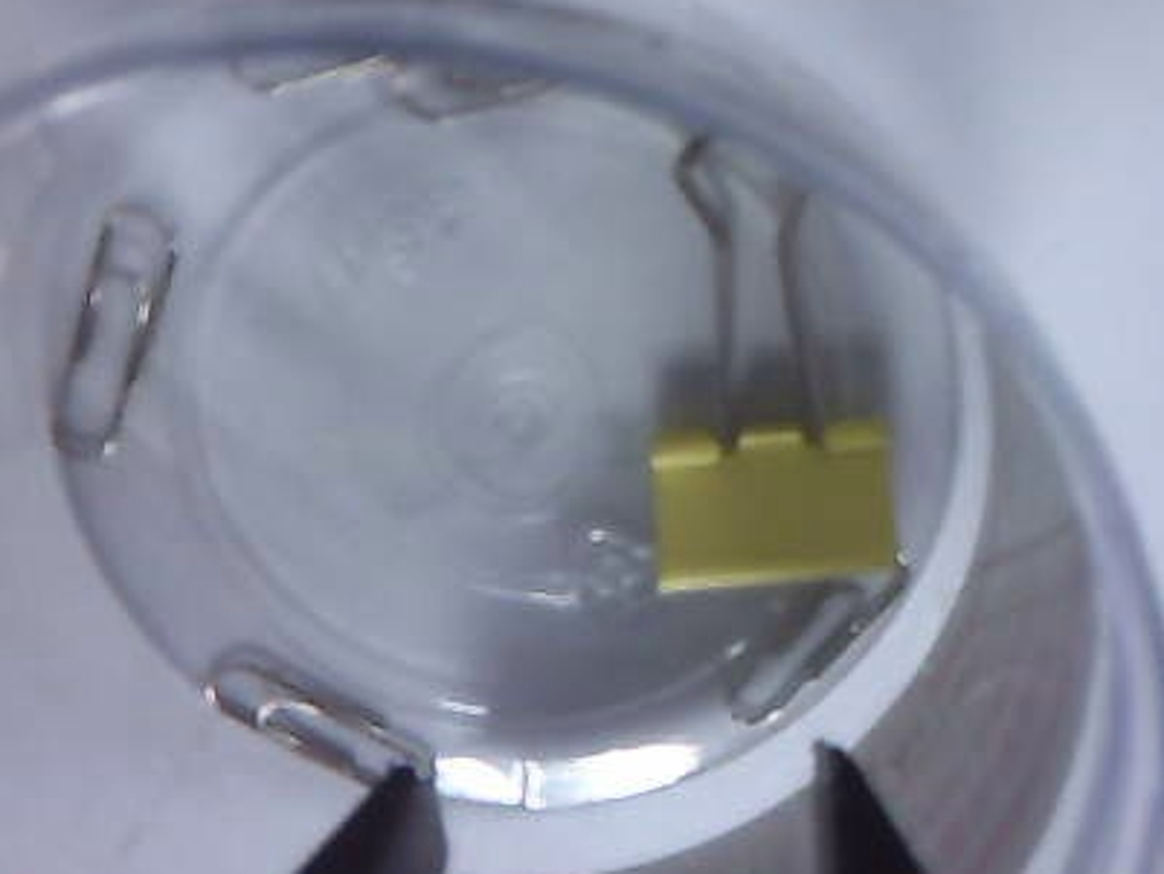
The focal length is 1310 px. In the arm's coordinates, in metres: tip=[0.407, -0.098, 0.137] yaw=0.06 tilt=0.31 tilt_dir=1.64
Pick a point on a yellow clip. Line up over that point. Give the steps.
Yellow clip: at (779, 509)
Spot straight below the gripper: (667, 554)
Offset right in the picture ≈ 0.011 m
Offset up in the picture ≈ 0.004 m
Picture right, in the arm's axes = (cos(yaw), sin(yaw)) = (cos(0.06), sin(0.06)) = (0.998, 0.060)
Picture up, in the arm's axes = (-sin(yaw), cos(yaw)) = (-0.060, 0.998)
Move = offset right * picture right + offset up * picture up = 0.011 * (0.998, 0.060) + 0.004 * (-0.060, 0.998) = (0.011, 0.005) m
New position = tip + move = (0.407, -0.098) + (0.011, 0.005) = (0.418, -0.093) m
Distance to move = sqrt(0.011^2 + 0.005^2) = 0.012 m
Lined up before moving (within 0.02 m)? 0.012 < 0.02, so yes
